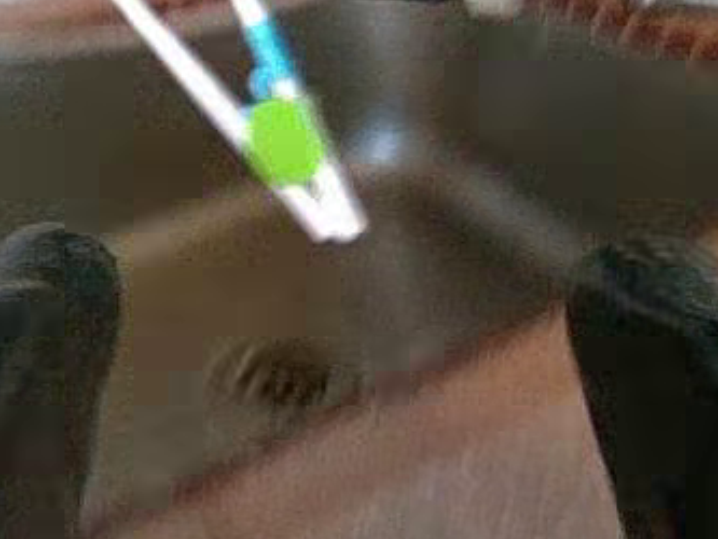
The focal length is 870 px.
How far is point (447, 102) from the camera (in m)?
0.568
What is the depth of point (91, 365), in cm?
8.8
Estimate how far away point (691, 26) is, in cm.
42.7
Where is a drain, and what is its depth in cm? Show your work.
Position in the image: (294, 382)
Edge pixels: (210, 381), (361, 381)
Span in the image = 361 - 210 = 151 px
Real span ≈ 8.2 cm
Distance = focal length * real span / span in the image = 870 * 8.2 / 151 = 47.2 cm
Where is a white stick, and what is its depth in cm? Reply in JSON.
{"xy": [177, 59], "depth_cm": 50.4}
